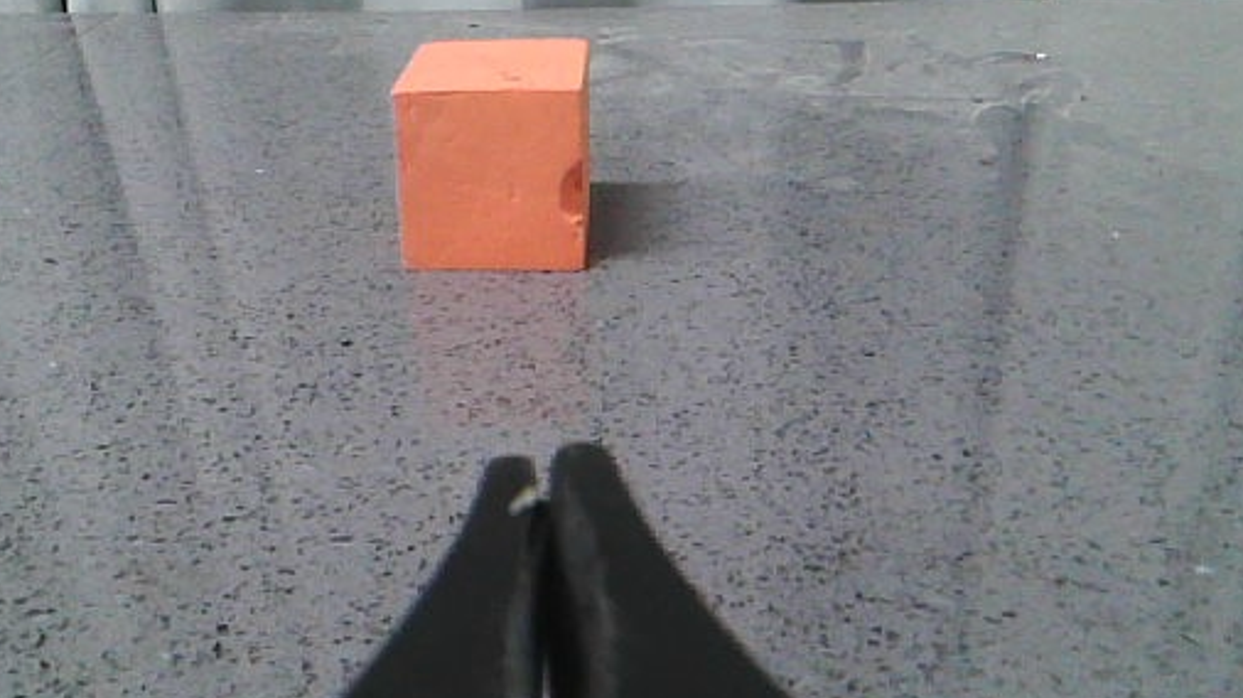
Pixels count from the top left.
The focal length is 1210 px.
110 mm of clearance, enough for the orange cube? Return a boolean.
true

